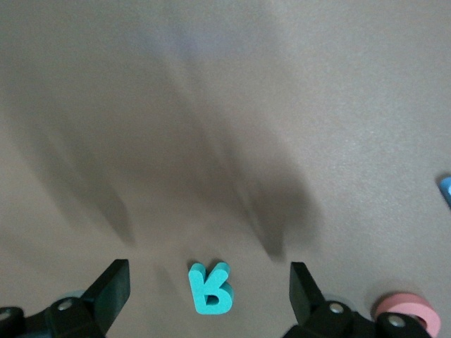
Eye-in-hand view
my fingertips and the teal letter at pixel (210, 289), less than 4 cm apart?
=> yes
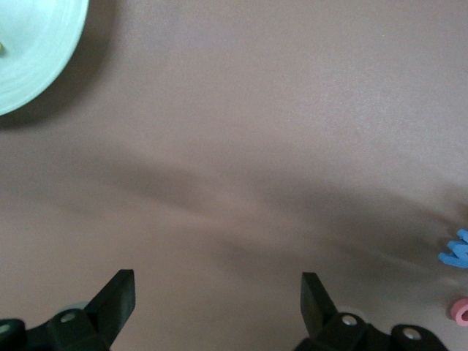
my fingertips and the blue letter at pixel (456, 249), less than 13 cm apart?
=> no
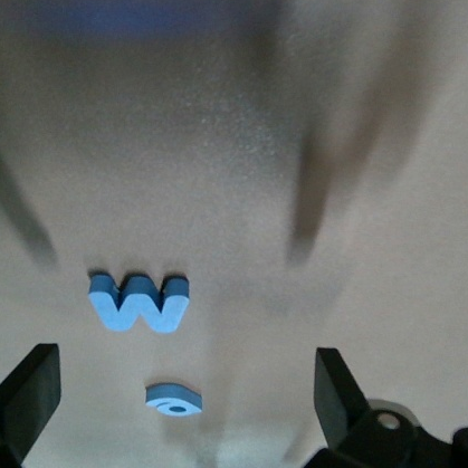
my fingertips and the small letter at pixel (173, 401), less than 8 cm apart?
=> no
